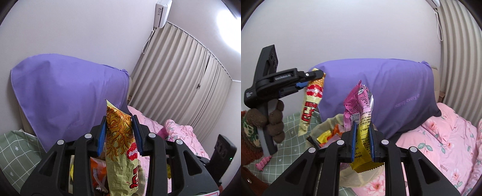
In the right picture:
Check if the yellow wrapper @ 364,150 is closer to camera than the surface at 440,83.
Yes.

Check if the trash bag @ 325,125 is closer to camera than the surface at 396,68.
Yes.

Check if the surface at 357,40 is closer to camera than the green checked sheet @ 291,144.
No.

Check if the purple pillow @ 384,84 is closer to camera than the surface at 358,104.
No.

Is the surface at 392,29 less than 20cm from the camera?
No.

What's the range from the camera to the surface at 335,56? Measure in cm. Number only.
43.1

